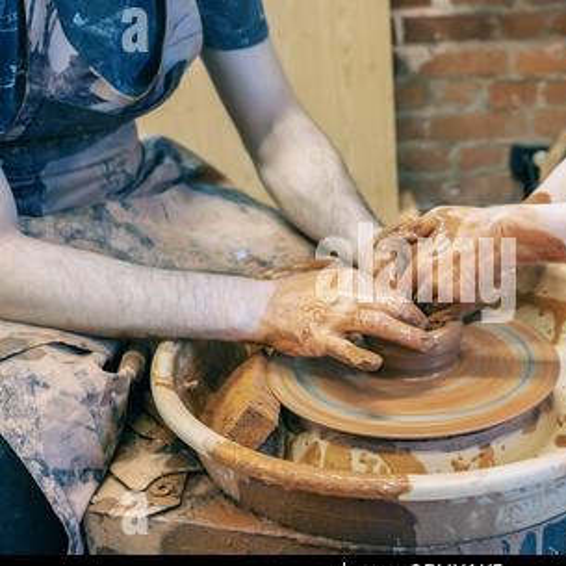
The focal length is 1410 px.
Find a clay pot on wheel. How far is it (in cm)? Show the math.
Position in the image: (427, 359)
Edge pixels: (383, 364), (461, 344)
Size in the image = √((461 - 383)² + (364 - 344)²) = 81 px
True size ≈ 8.6 cm
Distance from the camera = focal length · true size / size in the image = 1410 · 8.6 / 81 = 149.7 cm
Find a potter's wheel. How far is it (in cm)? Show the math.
Position in the image: (425, 398)
Edge pixels: (284, 405), (555, 372)
Size in the image = √((555 - 284)² + (405 - 372)²) = 273 px
True size ≈ 29.1 cm
Distance from the camera = focal length · true size / size in the image = 1410 · 29.1 / 273 = 150.3 cm
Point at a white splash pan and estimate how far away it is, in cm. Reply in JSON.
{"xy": [450, 492], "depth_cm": 128.5}
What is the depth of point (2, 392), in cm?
139.5
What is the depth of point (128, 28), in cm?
157.2
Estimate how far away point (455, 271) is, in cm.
148.3
